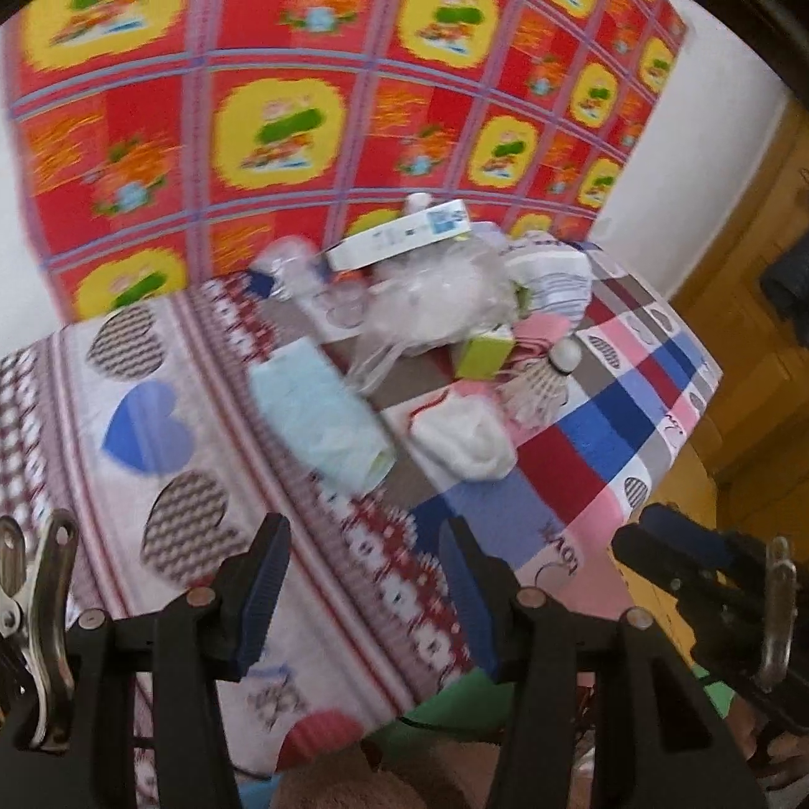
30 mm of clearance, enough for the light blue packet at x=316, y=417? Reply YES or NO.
NO
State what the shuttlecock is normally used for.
It is hit back and forth with rackets in a game of badminton.
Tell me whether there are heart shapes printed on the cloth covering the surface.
Yes, there are.
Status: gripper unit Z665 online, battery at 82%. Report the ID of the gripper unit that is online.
The gripper unit that is online is Z665.
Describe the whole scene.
A cluster of small items, including a light blue face mask, a clear plastic bag, a shuttlecock and some boxes, sits on a surface covered with a heart-and-check patterned cloth. A bright red and yellow patterned covering hangs on the wall behind. Dark gripper fingers reach in from the bottom of the view.
